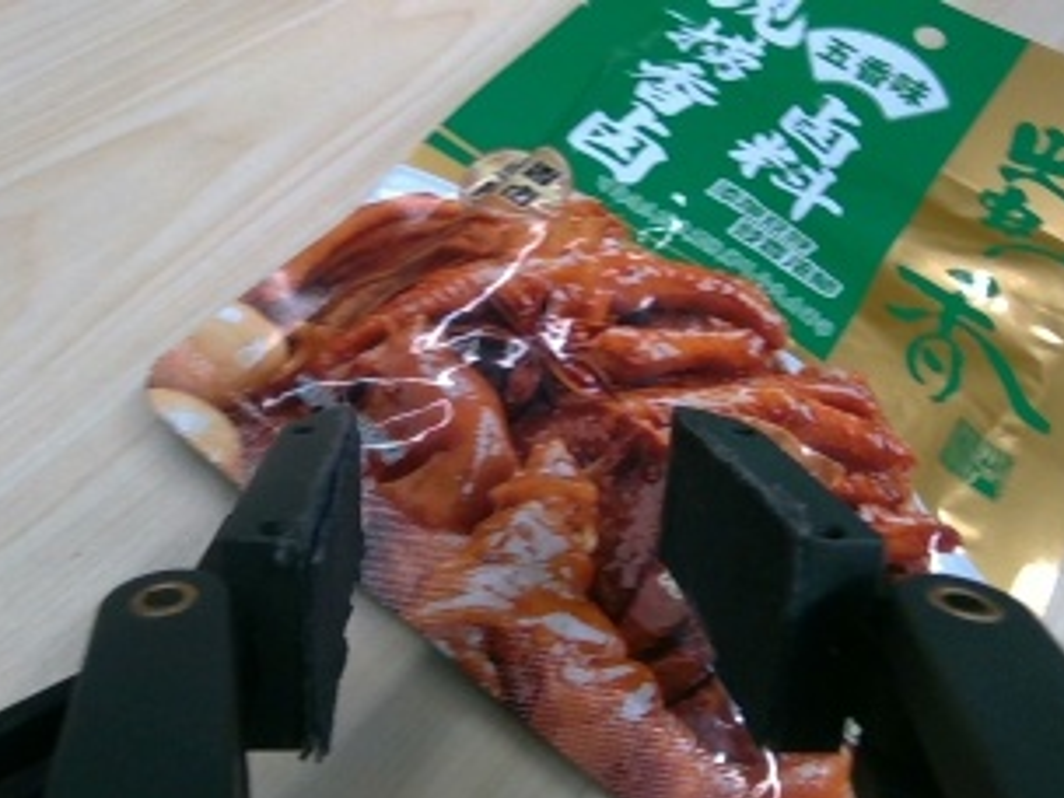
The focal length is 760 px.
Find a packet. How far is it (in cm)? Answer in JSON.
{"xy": [866, 155], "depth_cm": 19.5}
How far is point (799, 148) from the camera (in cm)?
19.2
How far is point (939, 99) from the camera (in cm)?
20.2
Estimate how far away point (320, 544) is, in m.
0.078
